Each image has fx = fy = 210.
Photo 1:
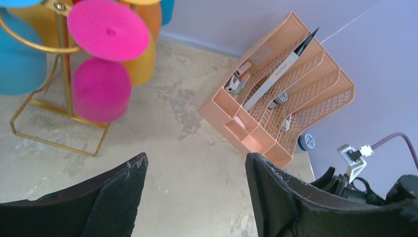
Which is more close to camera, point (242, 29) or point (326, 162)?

point (242, 29)

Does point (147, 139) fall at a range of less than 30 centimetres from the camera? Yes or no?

no

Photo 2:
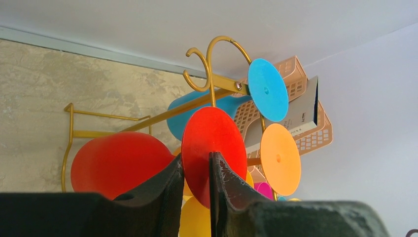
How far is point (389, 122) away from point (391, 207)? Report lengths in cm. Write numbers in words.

thirty centimetres

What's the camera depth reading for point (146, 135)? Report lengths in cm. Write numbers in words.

twenty-three centimetres

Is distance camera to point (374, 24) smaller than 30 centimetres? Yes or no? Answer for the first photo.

no

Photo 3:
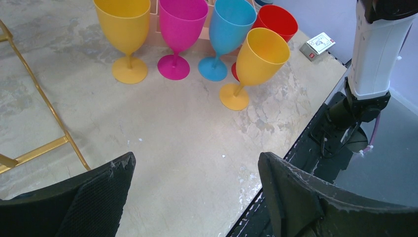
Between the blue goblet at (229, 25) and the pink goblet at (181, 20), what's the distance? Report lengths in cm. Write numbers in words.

eight centimetres

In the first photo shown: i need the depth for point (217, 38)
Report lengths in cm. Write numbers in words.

seventy-six centimetres

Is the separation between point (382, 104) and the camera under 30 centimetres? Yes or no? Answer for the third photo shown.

no

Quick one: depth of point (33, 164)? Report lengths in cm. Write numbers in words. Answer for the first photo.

forty-one centimetres

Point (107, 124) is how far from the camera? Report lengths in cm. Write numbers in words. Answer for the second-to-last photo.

forty-four centimetres

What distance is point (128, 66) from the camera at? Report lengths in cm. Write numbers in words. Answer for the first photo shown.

thirty-one centimetres

